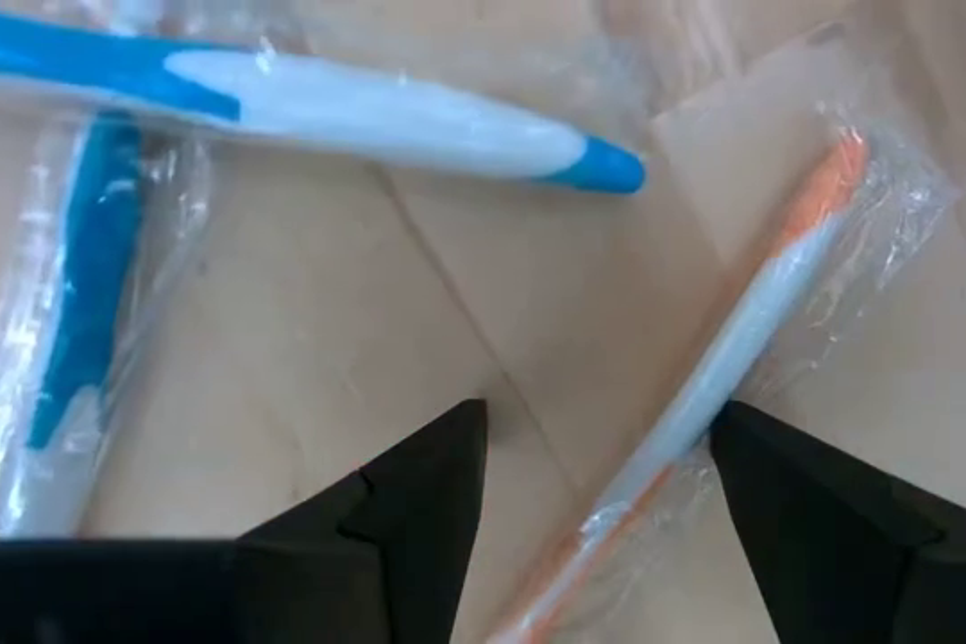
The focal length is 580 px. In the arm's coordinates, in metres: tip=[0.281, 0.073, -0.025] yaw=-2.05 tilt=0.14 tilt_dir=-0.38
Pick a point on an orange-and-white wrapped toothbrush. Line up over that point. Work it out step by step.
Orange-and-white wrapped toothbrush: pixel (737, 365)
Going straight down, the gripper lands at: (605, 422)
Offset right in the picture ≈ 0.020 m
Offset up in the picture ≈ 0.015 m
Picture right, in the arm's axes = (cos(yaw), sin(yaw)) = (cos(-2.05), sin(-2.05)) = (-0.461, -0.887)
Picture up, in the arm's axes = (-sin(yaw), cos(yaw)) = (0.887, -0.461)
Move = offset right × picture right + offset up × picture up = 0.020 × (-0.461, -0.887) + 0.015 × (0.887, -0.461) = (0.004, -0.025) m
Target = tip + move = (0.281, 0.073) + (0.004, -0.025) = (0.285, 0.048) m
Distance to move = √(0.004² + (-0.025)²) = 0.025 m
Lined up before moving (within 0.02 m)? 0.025 ≥ 0.02, so no
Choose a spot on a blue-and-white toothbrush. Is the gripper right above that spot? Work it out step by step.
Blue-and-white toothbrush: pixel (335, 99)
Going straight down, the gripper lands at: (605, 422)
Offset right in the picture ≈ -0.038 m
Offset up in the picture ≈ 0.054 m
Picture right, in the arm's axes = (cos(yaw), sin(yaw)) = (cos(-2.05), sin(-2.05)) = (-0.461, -0.887)
Picture up, in the arm's axes = (-sin(yaw), cos(yaw)) = (0.887, -0.461)
Move = offset right × picture right + offset up × picture up = -0.038 × (-0.461, -0.887) + 0.054 × (0.887, -0.461) = (0.065, 0.009) m
Target = tip + move = (0.281, 0.073) + (0.065, 0.009) = (0.346, 0.082) m
Distance to move = √(0.065² + 0.009²) = 0.066 m
Lined up (within 0.02 m)? 0.066 ≥ 0.02, so no
